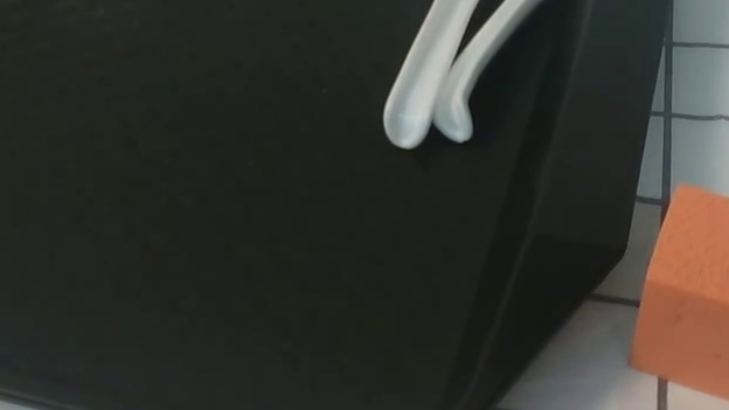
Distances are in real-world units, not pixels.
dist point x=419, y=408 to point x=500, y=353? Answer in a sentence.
The distance of point x=419, y=408 from point x=500, y=353 is about 2.4 cm.

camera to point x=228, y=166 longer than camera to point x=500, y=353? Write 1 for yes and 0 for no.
1

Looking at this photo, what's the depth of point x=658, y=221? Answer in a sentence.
From the viewpoint of this photo, point x=658, y=221 is 29.4 cm away.

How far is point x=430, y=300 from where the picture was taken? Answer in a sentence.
From where the picture was taken, point x=430, y=300 is about 27.5 cm away.

